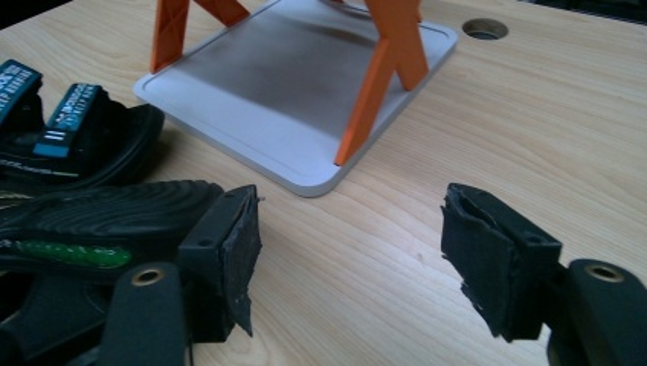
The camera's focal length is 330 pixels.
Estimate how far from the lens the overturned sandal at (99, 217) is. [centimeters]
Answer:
about 15.2 centimeters
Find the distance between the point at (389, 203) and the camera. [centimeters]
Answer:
about 23.9 centimeters
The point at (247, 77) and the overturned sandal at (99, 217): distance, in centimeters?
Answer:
about 22.0 centimeters
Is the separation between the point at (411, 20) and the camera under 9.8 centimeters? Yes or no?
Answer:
no
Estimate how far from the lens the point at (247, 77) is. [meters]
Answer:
about 0.333 meters
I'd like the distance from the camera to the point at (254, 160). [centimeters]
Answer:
about 25.9 centimeters
